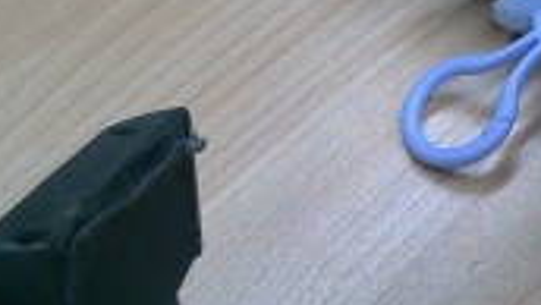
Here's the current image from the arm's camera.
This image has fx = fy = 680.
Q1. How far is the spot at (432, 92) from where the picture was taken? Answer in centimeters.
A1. 15.5 centimeters

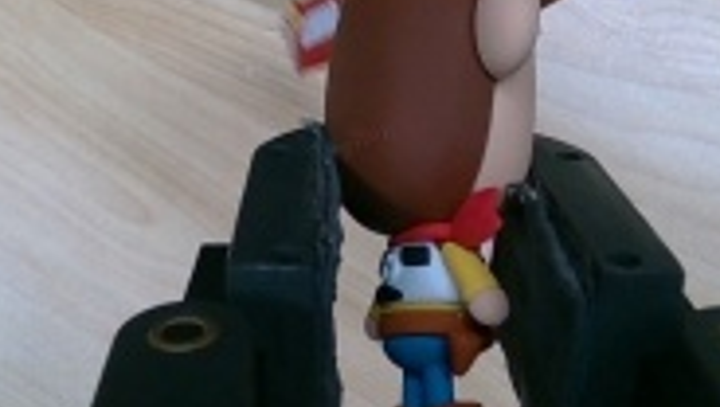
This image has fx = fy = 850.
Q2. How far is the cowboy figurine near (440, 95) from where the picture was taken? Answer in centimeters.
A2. 9.7 centimeters

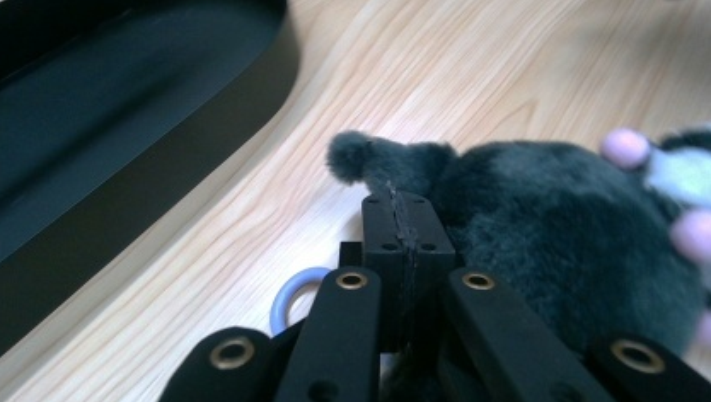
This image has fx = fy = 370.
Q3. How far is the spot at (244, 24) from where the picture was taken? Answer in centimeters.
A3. 21.6 centimeters

